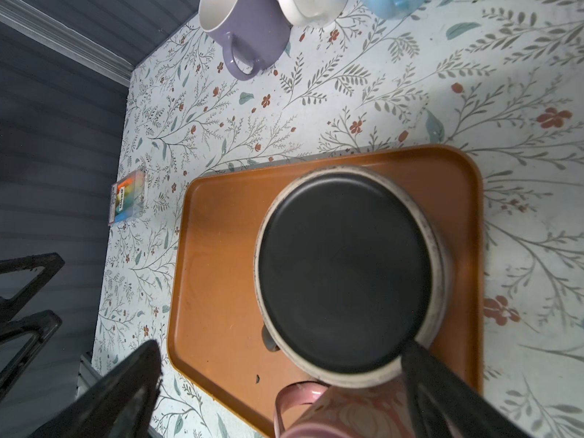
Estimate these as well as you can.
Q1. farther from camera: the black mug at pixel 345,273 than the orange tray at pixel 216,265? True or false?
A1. false

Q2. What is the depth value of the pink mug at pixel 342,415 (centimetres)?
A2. about 12.6 cm

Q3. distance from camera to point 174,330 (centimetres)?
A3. about 37.9 cm

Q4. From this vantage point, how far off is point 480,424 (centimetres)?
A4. about 6.5 cm

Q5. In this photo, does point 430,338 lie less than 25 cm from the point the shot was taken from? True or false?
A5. true

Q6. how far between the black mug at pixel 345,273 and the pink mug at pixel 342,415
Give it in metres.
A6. about 0.067 m

